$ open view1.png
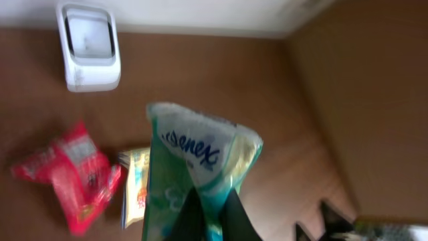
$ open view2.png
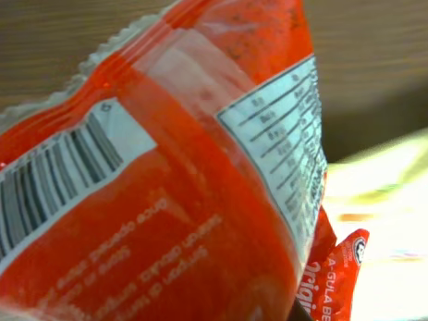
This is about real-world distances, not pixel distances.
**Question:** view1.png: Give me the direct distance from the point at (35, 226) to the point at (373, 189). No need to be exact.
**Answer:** 1051 mm

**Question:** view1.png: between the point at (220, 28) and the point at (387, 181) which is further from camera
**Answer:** the point at (387, 181)

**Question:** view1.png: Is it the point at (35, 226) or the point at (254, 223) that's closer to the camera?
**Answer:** the point at (35, 226)

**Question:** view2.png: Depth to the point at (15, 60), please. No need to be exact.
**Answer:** 204 mm

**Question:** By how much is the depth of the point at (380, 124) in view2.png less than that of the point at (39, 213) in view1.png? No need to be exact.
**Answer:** 123 mm

